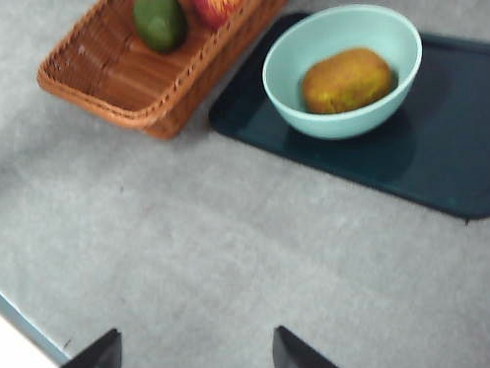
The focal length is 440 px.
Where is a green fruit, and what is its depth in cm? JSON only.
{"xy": [160, 22], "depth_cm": 47.2}
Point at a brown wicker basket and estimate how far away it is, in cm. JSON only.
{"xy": [139, 69], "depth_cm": 51.8}
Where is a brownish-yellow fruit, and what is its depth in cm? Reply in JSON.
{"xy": [345, 81], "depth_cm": 35.6}
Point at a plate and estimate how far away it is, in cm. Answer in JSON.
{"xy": [454, 159], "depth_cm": 34.0}
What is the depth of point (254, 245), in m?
0.368
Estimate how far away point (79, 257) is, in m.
0.427
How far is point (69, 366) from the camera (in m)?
0.099
